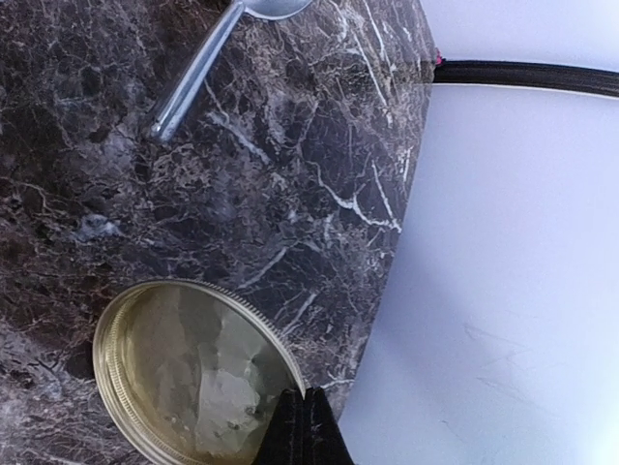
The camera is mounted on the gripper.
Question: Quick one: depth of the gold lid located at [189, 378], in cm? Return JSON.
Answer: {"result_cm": 11.5}

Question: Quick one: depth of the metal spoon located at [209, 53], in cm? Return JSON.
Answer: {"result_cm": 10.9}

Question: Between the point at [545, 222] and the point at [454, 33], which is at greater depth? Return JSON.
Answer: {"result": "point at [454, 33]"}

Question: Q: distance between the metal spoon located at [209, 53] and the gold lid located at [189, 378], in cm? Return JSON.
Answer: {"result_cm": 12.4}

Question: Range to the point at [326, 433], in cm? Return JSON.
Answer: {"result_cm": 6.7}

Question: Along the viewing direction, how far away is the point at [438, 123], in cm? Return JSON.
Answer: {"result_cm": 47.6}

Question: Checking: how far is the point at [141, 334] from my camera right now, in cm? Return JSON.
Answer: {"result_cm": 12.1}

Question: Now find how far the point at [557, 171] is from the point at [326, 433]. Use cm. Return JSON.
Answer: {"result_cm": 46.5}

